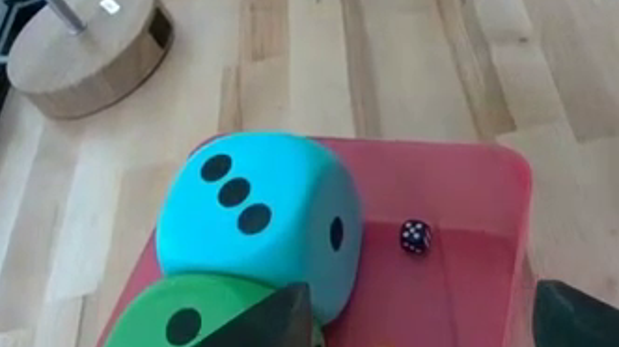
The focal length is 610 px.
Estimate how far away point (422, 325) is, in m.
0.31
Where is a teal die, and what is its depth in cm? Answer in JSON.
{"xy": [260, 221], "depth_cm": 27.6}
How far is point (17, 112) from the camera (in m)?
0.52
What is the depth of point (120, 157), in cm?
44.9
